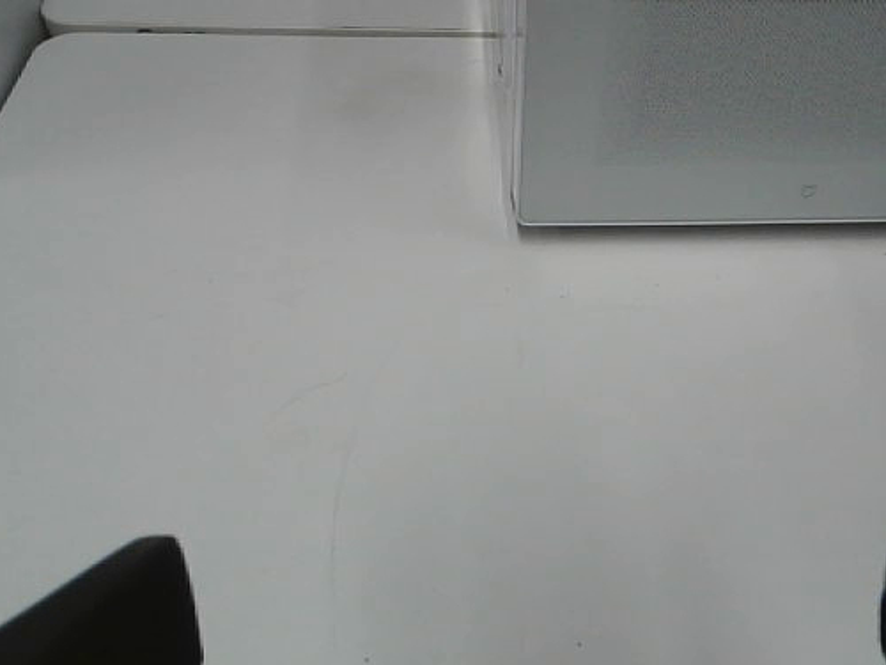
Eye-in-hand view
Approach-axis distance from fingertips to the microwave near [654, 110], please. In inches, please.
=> 15.5 inches
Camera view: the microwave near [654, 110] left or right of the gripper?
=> right
